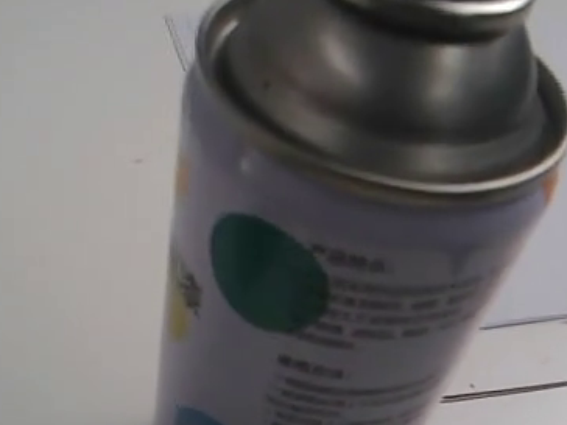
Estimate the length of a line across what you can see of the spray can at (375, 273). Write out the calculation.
Real span ≈ 5.4 cm
Endpoints: (171, 257), (498, 284)
Span in pixels = √((498 - 171)² + (284 - 257)²) = 328 px
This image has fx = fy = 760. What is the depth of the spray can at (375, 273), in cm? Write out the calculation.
Depth = focal length × real span / span in pixels = 760 × 5.4 / 328 = 12.5 cm
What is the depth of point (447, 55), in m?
0.100
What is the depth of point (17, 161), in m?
0.290
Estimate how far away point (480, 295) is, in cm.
12.0
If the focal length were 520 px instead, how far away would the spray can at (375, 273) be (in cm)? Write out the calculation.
Depth = focal length × real span / span in pixels = 520 × 5.4 / 328 = 8.6 cm
